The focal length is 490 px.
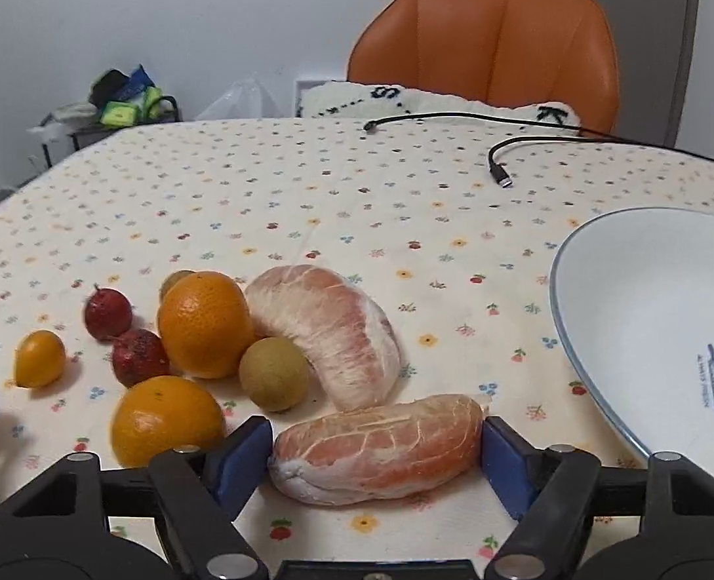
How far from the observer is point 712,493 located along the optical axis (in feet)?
0.210

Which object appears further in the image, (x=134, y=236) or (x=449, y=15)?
(x=449, y=15)

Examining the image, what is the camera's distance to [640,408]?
0.162m

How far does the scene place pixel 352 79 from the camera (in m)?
0.822

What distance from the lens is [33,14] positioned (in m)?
1.610

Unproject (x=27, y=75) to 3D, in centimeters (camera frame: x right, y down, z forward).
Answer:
(-159.0, -104.6, 179.7)

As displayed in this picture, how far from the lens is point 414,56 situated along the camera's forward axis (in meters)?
0.803

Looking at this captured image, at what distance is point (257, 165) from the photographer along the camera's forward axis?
1.261 ft

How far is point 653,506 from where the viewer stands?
64mm

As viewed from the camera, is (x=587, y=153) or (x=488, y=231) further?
(x=587, y=153)

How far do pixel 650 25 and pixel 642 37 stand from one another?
5.3 centimetres

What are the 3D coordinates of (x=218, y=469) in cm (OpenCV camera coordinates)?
(-3.0, 3.9, 9.8)

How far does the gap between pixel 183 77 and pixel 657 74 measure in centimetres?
174.8

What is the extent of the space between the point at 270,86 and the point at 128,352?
1700 millimetres

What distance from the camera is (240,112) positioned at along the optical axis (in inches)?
59.26

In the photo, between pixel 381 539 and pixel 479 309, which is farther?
pixel 479 309

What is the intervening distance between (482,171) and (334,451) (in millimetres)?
284

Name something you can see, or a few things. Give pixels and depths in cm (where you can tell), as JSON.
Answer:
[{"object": "black cable", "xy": [501, 145]}, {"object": "peeled pomelo segment", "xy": [377, 457], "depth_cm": 13.6}]
